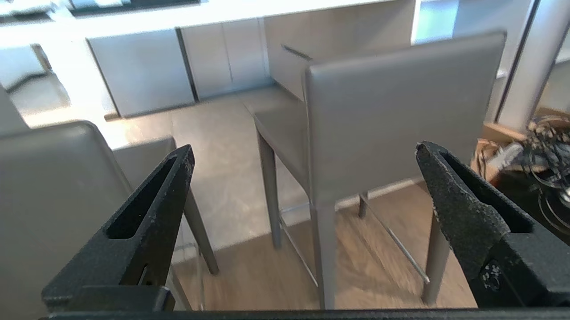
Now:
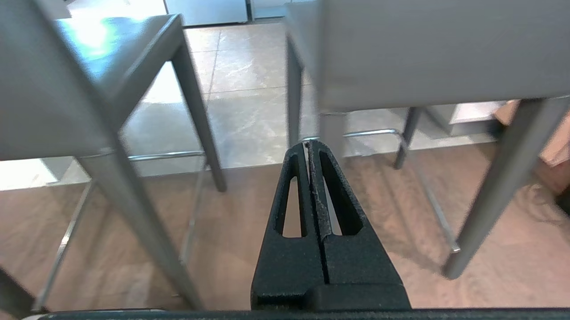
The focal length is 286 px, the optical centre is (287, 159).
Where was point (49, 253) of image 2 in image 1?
out of view
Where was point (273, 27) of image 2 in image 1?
[220, 104]
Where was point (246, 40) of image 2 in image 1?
[197, 120]
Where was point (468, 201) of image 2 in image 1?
[424, 234]
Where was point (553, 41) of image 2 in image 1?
[448, 136]
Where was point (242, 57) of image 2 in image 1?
[198, 137]
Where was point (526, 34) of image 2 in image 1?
[433, 136]
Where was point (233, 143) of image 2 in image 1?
[213, 223]
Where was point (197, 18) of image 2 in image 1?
[145, 105]
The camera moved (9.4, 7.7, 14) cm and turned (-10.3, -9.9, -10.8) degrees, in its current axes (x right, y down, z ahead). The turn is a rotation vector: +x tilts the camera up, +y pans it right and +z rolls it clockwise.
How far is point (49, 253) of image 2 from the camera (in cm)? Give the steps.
Same point in image 1: out of view, so can't triangulate
Depth by eye ≈ 85.6 cm
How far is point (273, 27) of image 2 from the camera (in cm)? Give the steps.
Same point in image 1: (220, 104)
Lens distortion: small
Corrected for the turn = (220, 104) rotated by (10.3, 9.9, 10.8) degrees = (285, 43)
Shift in y = 43 − 27 = 16 px
Pixels from centre = 43 − 159 = -116 px
Depth = (focal length × move down − pixels from centre × move ahead) / shift = (286 × 7.7 − (-116) × 14) / 16 = (2202.2 − (-1624)) / 16 = 3826.2 / 16 = 239.1 cm
